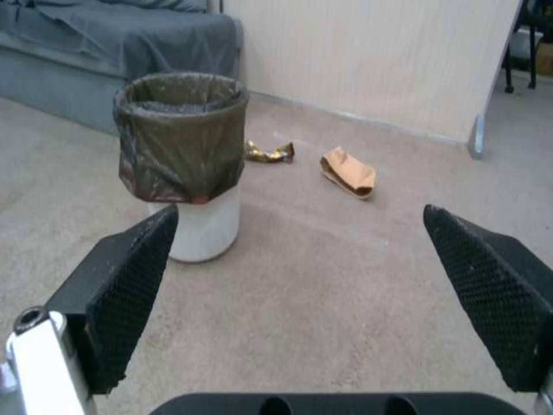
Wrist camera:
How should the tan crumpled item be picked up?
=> Pinch it gently by a raised edge, since it looks light and easily crushed.
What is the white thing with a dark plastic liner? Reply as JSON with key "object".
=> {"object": "trash bin"}
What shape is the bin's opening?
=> The bin's opening is round.
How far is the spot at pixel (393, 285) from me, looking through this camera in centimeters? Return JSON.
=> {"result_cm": 56.7}
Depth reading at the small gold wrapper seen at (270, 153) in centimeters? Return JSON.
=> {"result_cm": 102.0}
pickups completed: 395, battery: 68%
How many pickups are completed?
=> 395 pickups
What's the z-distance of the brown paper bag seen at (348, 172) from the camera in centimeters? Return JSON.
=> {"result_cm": 90.4}
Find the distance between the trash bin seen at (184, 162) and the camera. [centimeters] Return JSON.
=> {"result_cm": 43.6}
